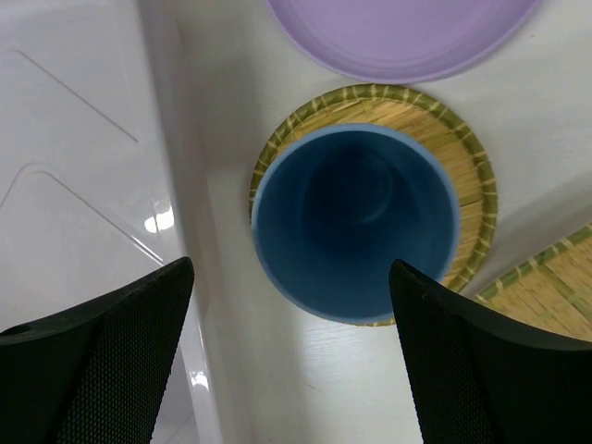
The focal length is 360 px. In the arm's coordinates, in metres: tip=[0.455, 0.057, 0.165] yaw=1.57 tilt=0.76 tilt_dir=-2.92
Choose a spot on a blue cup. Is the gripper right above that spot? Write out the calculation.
Blue cup: pixel (356, 198)
Spot straight below the gripper: (329, 224)
Error right in the picture ≈ 0.018 m
Error up in the picture ≈ 0.018 m
Picture right, in the arm's axes = (cos(yaw), sin(yaw)) = (cos(1.57), sin(1.57)) = (0.001, 1.000)
Picture up, in the arm's axes = (-sin(yaw), cos(yaw)) = (-1.000, 0.001)
Move = error right × picture right + error up × picture up = 0.018 × (0.001, 1.000) + 0.018 × (-1.000, 0.001) = (-0.018, 0.018) m
Target = tip + move = (0.455, 0.057) + (-0.018, 0.018) = (0.437, 0.075) m
Distance to move = √((-0.018)² + 0.018²) = 0.025 m
Lined up (within 0.02 m)? 0.025 ≥ 0.02, so no
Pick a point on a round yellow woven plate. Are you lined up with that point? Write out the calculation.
Round yellow woven plate: pixel (400, 108)
Spot straight below the gripper: (329, 224)
Error right in the picture ≈ 0.047 m
Error up in the picture ≈ 0.082 m
Picture right, in the arm's axes = (cos(yaw), sin(yaw)) = (cos(1.57), sin(1.57)) = (0.001, 1.000)
Picture up, in the arm's axes = (-sin(yaw), cos(yaw)) = (-1.000, 0.001)
Move = error right × picture right + error up × picture up = 0.047 × (0.001, 1.000) + 0.082 × (-1.000, 0.001) = (-0.082, 0.047) m
Target = tip + move = (0.455, 0.057) + (-0.082, 0.047) = (0.373, 0.104) m
Distance to move = √((-0.082)² + 0.047²) = 0.095 m
Lined up (within 0.02 m)? 0.095 ≥ 0.02, so no
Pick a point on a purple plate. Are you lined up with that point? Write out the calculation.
Purple plate: pixel (371, 41)
Spot straight below the gripper: (329, 224)
Error right in the picture ≈ 0.026 m
Error up in the picture ≈ 0.131 m
Picture right, in the arm's axes = (cos(yaw), sin(yaw)) = (cos(1.57), sin(1.57)) = (0.001, 1.000)
Picture up, in the arm's axes = (-sin(yaw), cos(yaw)) = (-1.000, 0.001)
Move = error right × picture right + error up × picture up = 0.026 × (0.001, 1.000) + 0.131 × (-1.000, 0.001) = (-0.131, 0.026) m
Target = tip + move = (0.455, 0.057) + (-0.131, 0.026) = (0.324, 0.083) m
Distance to move = √((-0.131)² + 0.026²) = 0.134 m
Lined up (within 0.02 m)? 0.134 ≥ 0.02, so no
